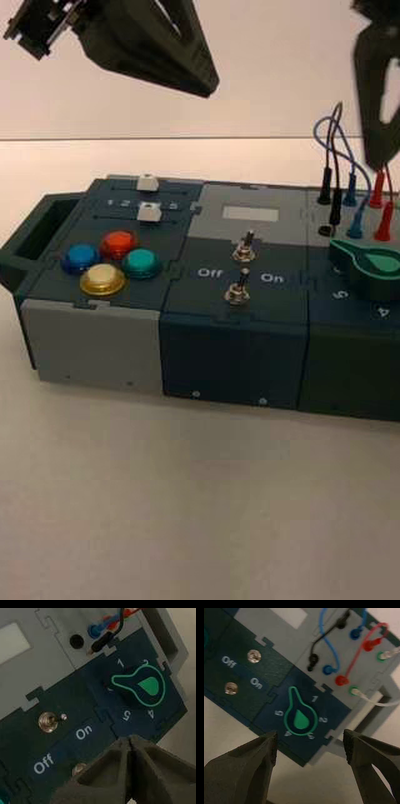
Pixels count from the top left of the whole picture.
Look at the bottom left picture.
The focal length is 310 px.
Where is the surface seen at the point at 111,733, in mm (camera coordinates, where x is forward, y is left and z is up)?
(300, -13, -26)

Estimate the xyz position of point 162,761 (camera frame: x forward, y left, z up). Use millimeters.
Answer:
(106, -22, -19)

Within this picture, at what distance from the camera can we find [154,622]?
0.358 meters

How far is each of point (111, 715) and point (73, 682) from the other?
0.165 feet

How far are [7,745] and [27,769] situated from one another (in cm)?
2.5

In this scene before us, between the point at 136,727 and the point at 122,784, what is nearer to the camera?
the point at 122,784

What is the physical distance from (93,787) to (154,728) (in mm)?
249

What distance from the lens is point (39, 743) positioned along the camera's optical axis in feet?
0.859

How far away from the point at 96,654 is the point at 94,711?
5.6 centimetres

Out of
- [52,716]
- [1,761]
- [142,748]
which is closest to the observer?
[142,748]

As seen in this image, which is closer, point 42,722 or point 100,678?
point 42,722

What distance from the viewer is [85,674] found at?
0.292m

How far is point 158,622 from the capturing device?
0.355 meters

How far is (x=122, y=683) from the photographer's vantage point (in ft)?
0.948

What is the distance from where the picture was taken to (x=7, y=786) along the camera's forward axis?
9.63 inches

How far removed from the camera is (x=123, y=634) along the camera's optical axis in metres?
0.320

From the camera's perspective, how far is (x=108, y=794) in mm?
84

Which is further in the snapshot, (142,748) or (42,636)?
(42,636)

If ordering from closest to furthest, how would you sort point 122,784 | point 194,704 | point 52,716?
1. point 122,784
2. point 52,716
3. point 194,704

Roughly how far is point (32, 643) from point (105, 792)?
0.207m

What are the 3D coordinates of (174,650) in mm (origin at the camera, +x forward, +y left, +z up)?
(361, -89, 65)

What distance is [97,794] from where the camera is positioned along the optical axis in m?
0.084

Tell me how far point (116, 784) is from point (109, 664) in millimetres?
226
